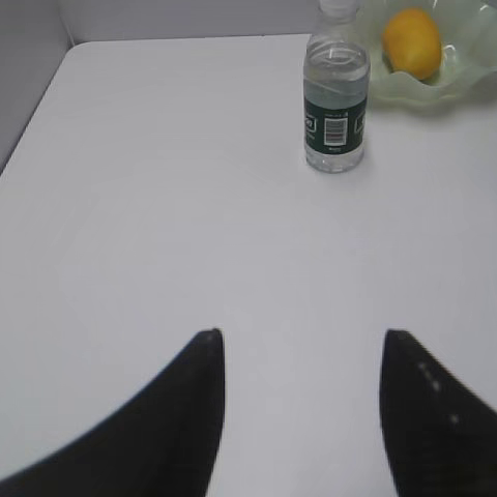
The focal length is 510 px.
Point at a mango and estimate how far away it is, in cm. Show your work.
Pixel: (412, 41)
Endpoints: (381, 46), (442, 46)
Apparent span = 442 - 381 = 61 px
Physical span ≈ 7.4 cm
Distance = focal length × physical span / apparent span = 510 × 7.4 / 61 = 61.9 cm
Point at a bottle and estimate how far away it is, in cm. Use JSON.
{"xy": [335, 98], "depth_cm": 44.5}
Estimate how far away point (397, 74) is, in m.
0.526
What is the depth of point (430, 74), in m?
0.590
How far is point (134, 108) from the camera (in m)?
0.591
